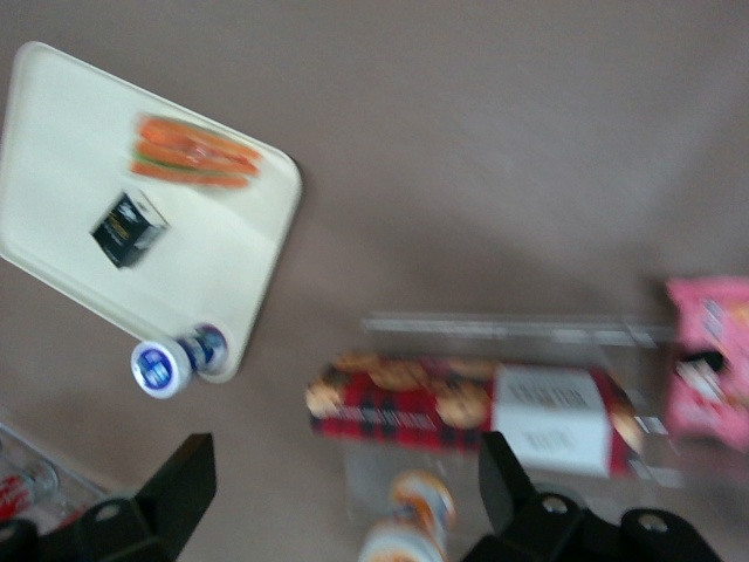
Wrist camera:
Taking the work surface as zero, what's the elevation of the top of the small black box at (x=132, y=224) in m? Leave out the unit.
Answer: 0.028
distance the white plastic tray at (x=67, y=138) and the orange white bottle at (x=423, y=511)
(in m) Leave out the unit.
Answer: 0.554
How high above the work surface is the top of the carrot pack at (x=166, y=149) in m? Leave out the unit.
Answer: 0.021
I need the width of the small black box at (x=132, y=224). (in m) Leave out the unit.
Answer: 0.074
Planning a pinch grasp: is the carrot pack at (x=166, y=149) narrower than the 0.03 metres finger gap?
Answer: No
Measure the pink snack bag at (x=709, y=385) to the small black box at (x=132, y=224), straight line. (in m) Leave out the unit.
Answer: 0.543
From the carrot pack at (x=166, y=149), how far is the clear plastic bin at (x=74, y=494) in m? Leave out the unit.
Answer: 0.493
